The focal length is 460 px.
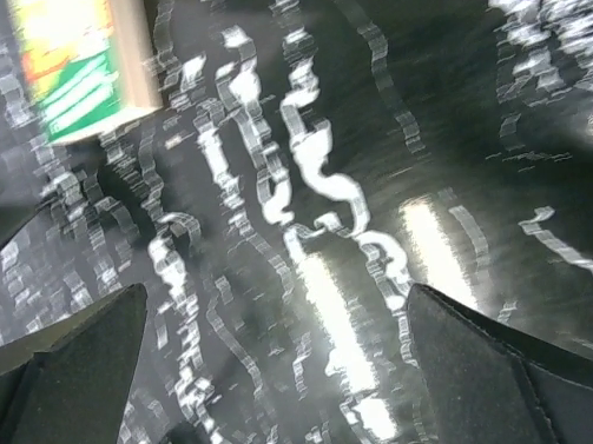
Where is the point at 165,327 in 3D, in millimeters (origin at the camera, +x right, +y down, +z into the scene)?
(-111, 90, 387)

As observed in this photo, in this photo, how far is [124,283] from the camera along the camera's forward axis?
1.345 ft

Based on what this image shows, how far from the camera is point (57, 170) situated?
437mm

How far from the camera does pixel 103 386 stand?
111 mm

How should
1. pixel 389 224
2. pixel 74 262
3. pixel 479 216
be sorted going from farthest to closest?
1. pixel 74 262
2. pixel 389 224
3. pixel 479 216

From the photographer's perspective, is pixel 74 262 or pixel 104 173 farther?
pixel 74 262

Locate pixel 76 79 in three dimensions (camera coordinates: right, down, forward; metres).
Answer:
(-0.167, -0.108, 0.345)

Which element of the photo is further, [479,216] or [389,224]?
[389,224]

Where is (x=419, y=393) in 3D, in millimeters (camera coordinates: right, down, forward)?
(69, 97, 258)

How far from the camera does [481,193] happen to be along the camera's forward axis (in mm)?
217

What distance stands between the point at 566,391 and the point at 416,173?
0.571 feet

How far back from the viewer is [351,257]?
265 mm

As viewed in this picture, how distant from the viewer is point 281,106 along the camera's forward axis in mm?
272

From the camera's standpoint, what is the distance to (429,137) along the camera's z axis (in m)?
0.226

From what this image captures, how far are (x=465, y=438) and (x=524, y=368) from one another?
1.29 inches

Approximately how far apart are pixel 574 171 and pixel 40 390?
0.204 metres

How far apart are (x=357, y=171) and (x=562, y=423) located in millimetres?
193

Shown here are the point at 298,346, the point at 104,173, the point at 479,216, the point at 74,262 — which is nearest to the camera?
the point at 479,216

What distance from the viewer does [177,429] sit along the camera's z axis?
40.9 centimetres

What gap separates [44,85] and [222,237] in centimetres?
20.7

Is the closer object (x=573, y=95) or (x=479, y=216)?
(x=573, y=95)

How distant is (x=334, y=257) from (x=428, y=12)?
0.136 metres

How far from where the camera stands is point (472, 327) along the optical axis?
0.103m
